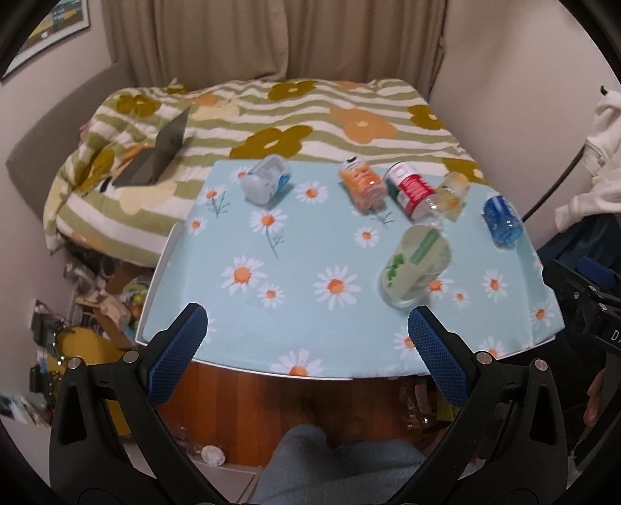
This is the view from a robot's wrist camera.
How far does the surface at column 402, row 417 sit from the surface at column 196, row 222?
A. 49cm
B. 11cm
C. 106cm
D. 23cm
-> C
Relative to the camera, is the surface at column 291, row 396 farther off than the surface at column 196, row 222?
A. No
B. Yes
-> B
From the camera's viewpoint, is the surface at column 421, row 61 closer in than the surface at column 402, row 417?
A. Yes
B. No
-> B
From where the camera is, is the surface at column 233, row 134 the more distant one compared to the surface at column 161, row 197?
A. No
B. Yes
-> B
From where this photo was taken, how far away is the surface at column 451, row 115?
A. 160cm
B. 110cm
-> B
How far would I have to move to get from the surface at column 161, row 197 to the surface at column 233, row 134 in a straight line?
A. 40cm
B. 76cm
C. 21cm
-> A
